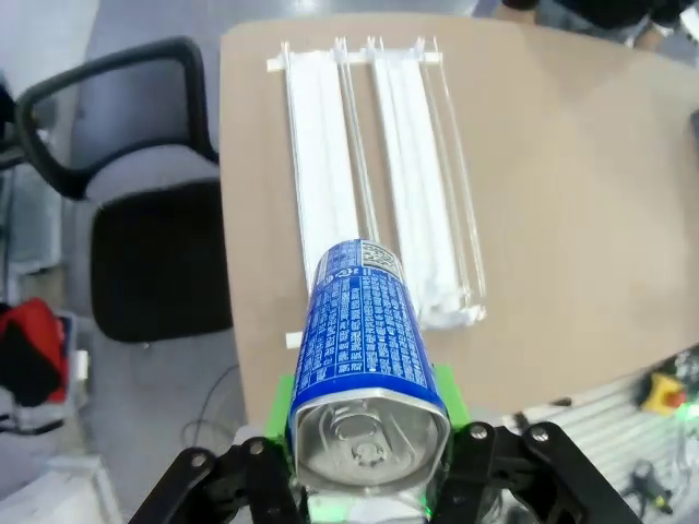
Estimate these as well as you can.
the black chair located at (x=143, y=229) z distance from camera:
36.8 in
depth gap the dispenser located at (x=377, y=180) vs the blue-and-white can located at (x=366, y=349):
14.5 in
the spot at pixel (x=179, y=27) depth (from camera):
49.6 in
